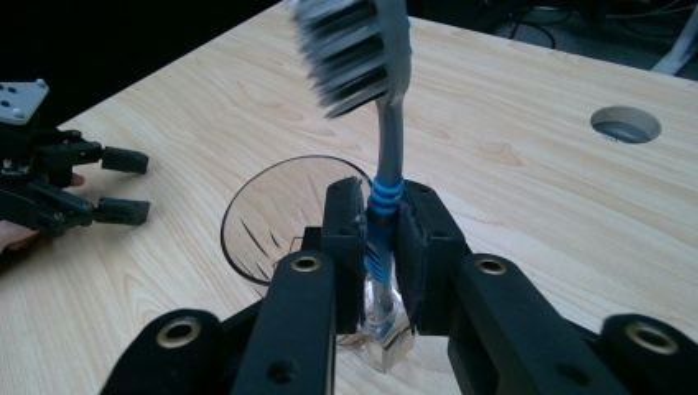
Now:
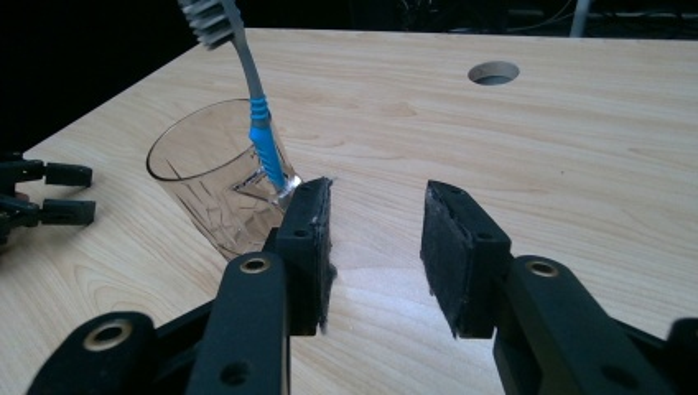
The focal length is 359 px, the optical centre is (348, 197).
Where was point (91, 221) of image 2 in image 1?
[143, 221]
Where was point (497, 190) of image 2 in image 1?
[624, 305]
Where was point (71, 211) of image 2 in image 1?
[125, 212]
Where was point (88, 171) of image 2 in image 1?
[144, 159]
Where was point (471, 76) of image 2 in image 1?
[593, 120]
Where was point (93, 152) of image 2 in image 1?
[149, 128]
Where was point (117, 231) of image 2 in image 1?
[170, 240]
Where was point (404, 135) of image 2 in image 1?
[504, 192]
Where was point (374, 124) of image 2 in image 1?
[468, 166]
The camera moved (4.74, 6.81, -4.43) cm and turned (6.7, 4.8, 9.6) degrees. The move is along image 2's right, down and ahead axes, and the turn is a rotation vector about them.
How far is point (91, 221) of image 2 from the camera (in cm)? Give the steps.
In image 1: (143, 221)
Lens distortion: small
Corrected for the turn = (143, 221) rotated by (-6.7, -4.8, -9.6) degrees = (107, 305)
Parallax in y = 305 - 221 = 84 px
Pixels from centre = 305 - 197 = 108 px
Depth = (focal length * move down - pixels from centre * move ahead) / parallax = (359 * 6.81 - 108 * (-4.43)) / 84 = (2444.79 - (-478.44)) / 84 = 2923.23 / 84 = 34.8 cm
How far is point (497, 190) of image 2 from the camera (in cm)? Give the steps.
In image 1: (624, 305)
Lens distortion: small
Corrected for the turn = (624, 305) rotated by (-6.7, -4.8, -9.6) degrees = (604, 299)
Parallax in y = 299 - 190 = 109 px
Pixels from centre = 299 - 197 = 102 px
Depth = (focal length * move down - pixels from centre * move ahead) / parallax = (359 * 6.81 - 102 * (-4.43)) / 109 = (2444.79 - (-451.86)) / 109 = 2896.65 / 109 = 26.6 cm
